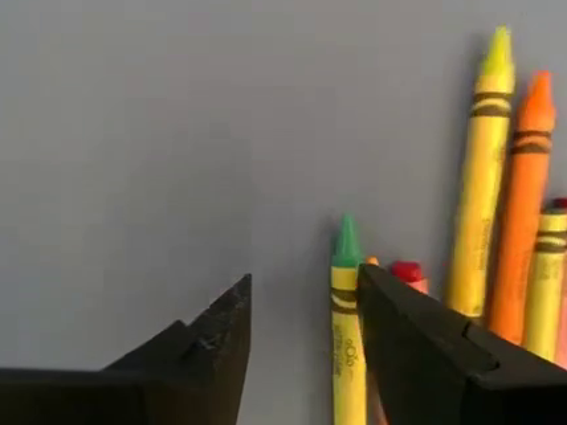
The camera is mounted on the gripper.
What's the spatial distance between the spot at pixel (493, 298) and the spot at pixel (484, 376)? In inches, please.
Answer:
3.2 inches
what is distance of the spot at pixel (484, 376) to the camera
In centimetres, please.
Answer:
5.7 centimetres
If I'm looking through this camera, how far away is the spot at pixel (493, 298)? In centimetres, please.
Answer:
12.9 centimetres
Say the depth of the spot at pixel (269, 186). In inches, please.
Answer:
4.4 inches
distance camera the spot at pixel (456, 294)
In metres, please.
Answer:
0.125 metres
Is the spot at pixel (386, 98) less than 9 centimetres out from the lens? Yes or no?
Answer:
No
